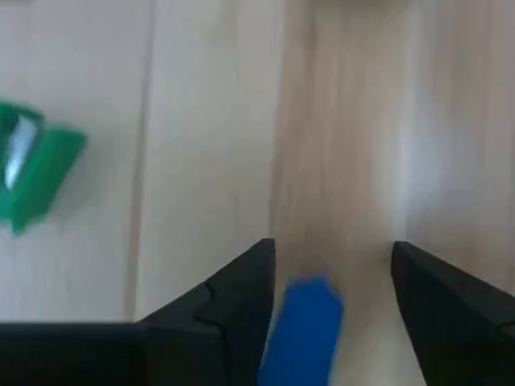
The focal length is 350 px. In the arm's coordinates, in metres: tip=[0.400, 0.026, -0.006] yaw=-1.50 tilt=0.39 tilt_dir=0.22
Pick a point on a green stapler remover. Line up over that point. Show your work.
Green stapler remover: pixel (17, 161)
Spot straight below the gripper: (335, 251)
Error right in the picture ≈ -0.098 m
Error up in the picture ≈ 0.028 m
Picture right, in the arm's axes = (cos(yaw), sin(yaw)) = (cos(-1.50), sin(-1.50)) = (0.071, -0.997)
Picture up, in the arm's axes = (-sin(yaw), cos(yaw)) = (0.997, 0.071)
Move = error right × picture right + error up × picture up = -0.098 × (0.071, -0.997) + 0.028 × (0.997, 0.071) = (0.021, 0.100) m
Goal = tip + move = (0.400, 0.026) + (0.021, 0.100) = (0.421, 0.126) m
Distance to move = √(0.021² + 0.100²) = 0.102 m
Lined up before the move (within 0.02 m)? 0.102 ≥ 0.02, so no
